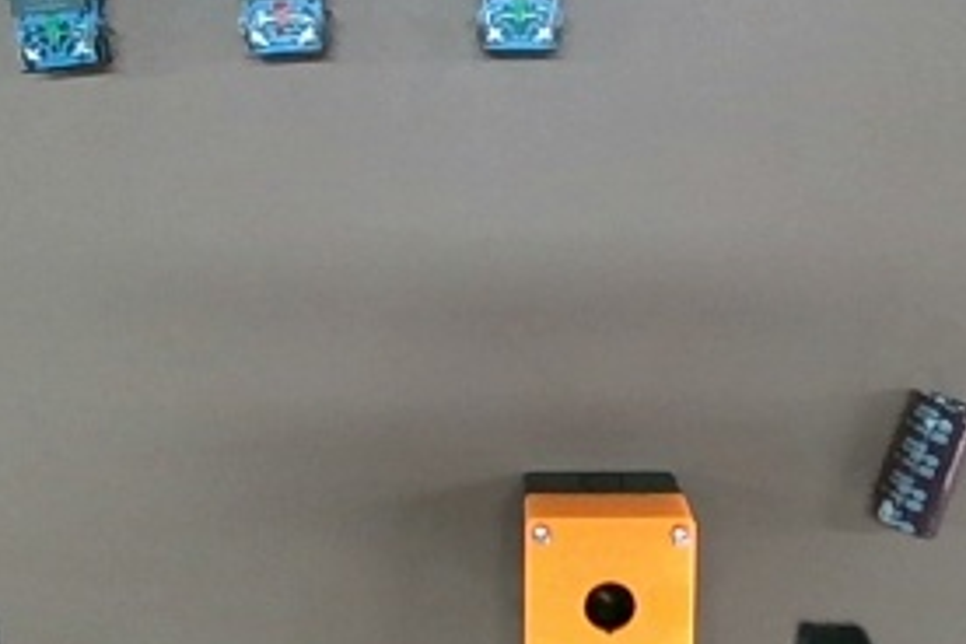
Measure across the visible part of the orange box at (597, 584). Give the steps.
True span ≈ 7.3 cm
Opposite edges: (523, 584), (694, 584)
Apparent span = 694 - 523 = 171 px
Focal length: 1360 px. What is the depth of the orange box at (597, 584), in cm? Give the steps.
Depth = focal length · true span / apparent span = 1360 · 7.3 / 171 = 58.1 cm
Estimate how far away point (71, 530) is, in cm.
63.5
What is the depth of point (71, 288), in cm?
62.3
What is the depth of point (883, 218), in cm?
62.0
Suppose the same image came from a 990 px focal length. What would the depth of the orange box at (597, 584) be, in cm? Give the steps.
Depth = focal length · true span / apparent span = 990 · 7.3 / 171 = 42.3 cm
